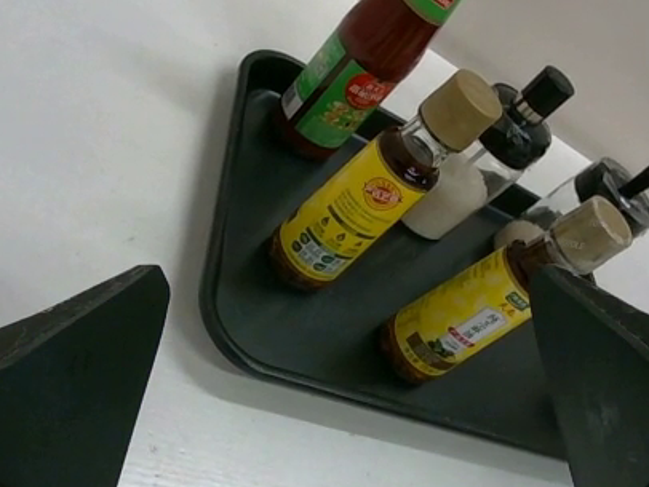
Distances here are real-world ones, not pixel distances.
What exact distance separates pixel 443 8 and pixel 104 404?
0.947ft

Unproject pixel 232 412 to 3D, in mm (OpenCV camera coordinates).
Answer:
(-42, 78, 295)

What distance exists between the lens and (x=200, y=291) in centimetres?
29.3

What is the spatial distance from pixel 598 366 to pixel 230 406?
218 millimetres

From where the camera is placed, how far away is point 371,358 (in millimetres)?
361

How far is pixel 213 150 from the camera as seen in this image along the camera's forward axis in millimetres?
376

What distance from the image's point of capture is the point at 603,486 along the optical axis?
0.345ft

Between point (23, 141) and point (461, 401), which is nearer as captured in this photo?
point (23, 141)

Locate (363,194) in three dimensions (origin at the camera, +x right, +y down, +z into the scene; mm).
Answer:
(19, -24, 299)

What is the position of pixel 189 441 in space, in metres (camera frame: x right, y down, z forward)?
(-0.058, 0.085, 0.277)

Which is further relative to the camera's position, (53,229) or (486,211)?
(486,211)

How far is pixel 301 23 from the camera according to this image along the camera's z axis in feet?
1.677

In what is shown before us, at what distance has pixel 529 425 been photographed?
16.03 inches

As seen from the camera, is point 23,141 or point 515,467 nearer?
point 23,141

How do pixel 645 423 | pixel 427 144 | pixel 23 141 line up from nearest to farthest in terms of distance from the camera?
pixel 645 423, pixel 427 144, pixel 23 141

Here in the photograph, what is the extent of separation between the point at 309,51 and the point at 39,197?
0.877 feet

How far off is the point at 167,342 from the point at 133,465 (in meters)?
0.056

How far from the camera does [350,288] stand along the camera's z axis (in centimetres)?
38.2

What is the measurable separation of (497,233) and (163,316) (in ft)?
1.299

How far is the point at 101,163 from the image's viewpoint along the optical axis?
1.066 feet

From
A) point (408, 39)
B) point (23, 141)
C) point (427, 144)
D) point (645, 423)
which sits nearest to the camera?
point (645, 423)

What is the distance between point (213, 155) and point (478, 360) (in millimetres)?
217

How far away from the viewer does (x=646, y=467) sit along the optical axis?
8.8cm
